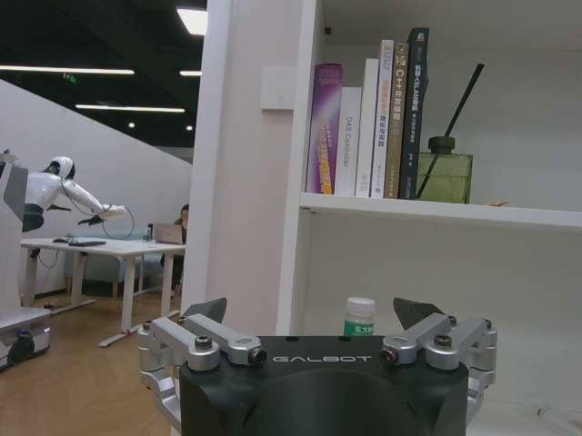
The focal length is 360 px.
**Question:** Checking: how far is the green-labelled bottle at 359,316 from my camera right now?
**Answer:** ~48.8 cm

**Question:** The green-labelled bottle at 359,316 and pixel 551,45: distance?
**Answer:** ~61.7 cm

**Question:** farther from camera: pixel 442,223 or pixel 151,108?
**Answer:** pixel 151,108

